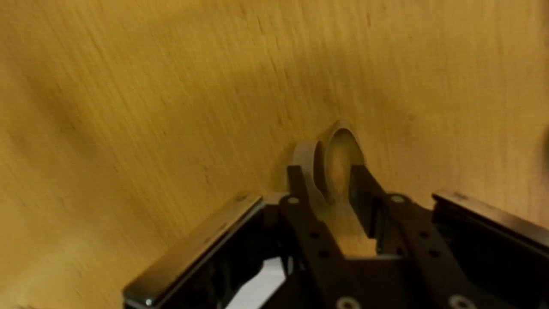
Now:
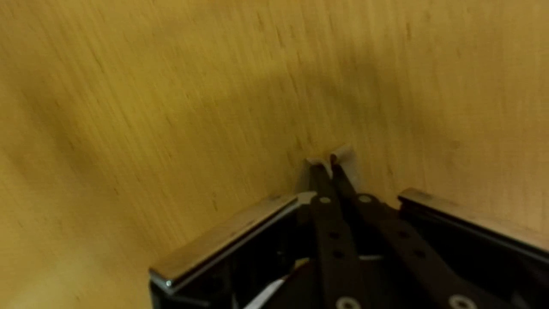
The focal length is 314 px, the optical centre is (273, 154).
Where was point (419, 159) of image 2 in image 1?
[382, 131]
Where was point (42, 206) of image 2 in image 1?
[44, 185]
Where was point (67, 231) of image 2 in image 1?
[68, 208]
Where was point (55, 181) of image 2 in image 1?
[57, 160]
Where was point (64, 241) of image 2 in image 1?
[66, 218]
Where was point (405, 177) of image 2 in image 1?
[371, 147]
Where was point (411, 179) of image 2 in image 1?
[376, 149]
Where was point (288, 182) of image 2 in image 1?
[271, 155]
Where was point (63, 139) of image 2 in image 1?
[64, 120]
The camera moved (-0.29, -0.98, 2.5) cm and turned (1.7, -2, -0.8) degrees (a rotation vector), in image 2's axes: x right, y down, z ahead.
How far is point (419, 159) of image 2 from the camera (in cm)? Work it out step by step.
Same point in image 1: (382, 131)
Lens distortion: small
Corrected for the turn = (382, 131) rotated by (-1.7, 2, 0.8) degrees = (394, 142)
Shift in x = 394 - 419 = -25 px
Pixels from centre = 394 - 273 = 121 px
Depth = (focal length × move right - pixels from centre × move ahead) / shift = (314 × (-0.29) - 121 × 2.5) / (-25) = (-91.06 - 302.5) / (-25) = -393.56 / (-25) = 15.7 cm
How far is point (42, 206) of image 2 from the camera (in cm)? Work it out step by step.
Same point in image 1: (44, 185)
Lens distortion: small
Corrected for the turn = (44, 185) rotated by (-1.7, 2, 0.8) degrees = (59, 191)
Shift in x = 59 - 42 = 17 px
Pixels from centre = 59 - 273 = -214 px
Depth = (focal length × move right - pixels from centre × move ahead) / shift = (314 × (-0.29) - (-214) × 2.5) / 17 = (-91.06 - (-535)) / 17 = 443.94 / 17 = 26.1 cm
